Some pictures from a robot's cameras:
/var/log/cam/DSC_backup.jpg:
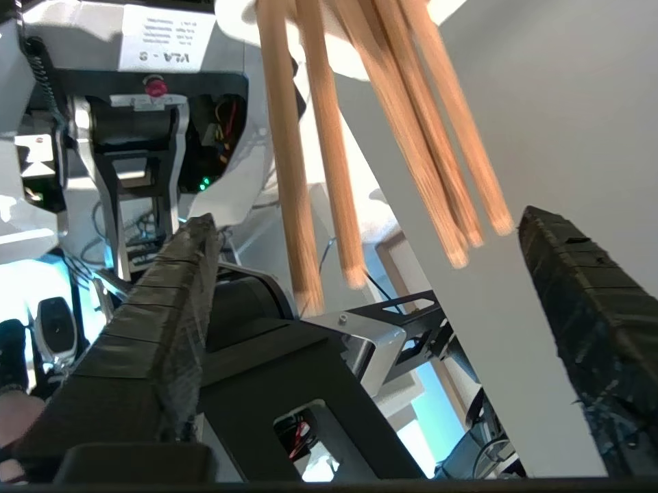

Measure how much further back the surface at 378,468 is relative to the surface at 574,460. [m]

~0.235 meters

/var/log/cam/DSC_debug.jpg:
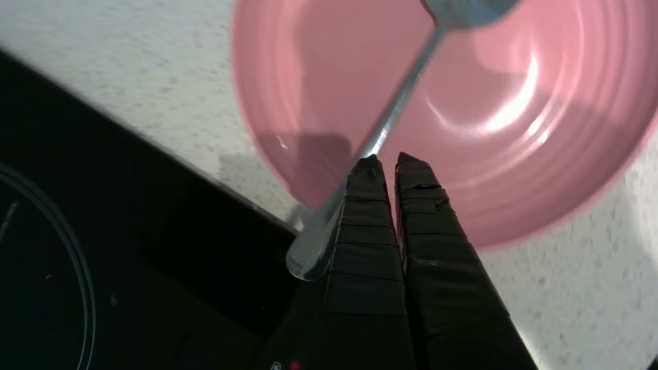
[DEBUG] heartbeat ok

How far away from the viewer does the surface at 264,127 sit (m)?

~0.220 meters

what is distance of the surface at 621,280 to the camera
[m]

~0.208 meters

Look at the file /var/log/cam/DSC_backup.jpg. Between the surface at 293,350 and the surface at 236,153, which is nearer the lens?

the surface at 293,350

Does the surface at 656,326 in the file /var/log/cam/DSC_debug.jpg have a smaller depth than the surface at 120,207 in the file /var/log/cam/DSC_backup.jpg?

yes

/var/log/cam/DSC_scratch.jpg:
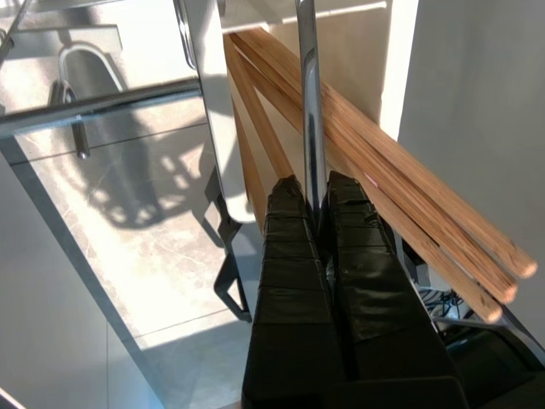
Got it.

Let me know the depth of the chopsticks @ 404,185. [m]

~0.159 meters

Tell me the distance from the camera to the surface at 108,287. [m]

~0.974 meters

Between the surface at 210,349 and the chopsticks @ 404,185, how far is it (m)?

~1.255 meters

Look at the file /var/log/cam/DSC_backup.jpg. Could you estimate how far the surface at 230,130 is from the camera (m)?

~0.758 meters

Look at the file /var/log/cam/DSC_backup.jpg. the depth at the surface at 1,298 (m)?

~1.296 meters

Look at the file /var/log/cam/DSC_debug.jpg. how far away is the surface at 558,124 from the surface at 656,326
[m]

~0.111 meters

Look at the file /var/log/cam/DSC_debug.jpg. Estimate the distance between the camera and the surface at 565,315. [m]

~0.215 meters

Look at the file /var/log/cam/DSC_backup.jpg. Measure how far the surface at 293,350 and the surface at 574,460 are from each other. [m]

~0.341 meters

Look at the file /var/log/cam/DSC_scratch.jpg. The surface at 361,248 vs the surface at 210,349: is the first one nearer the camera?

yes

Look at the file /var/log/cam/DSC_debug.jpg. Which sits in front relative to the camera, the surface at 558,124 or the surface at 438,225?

the surface at 438,225

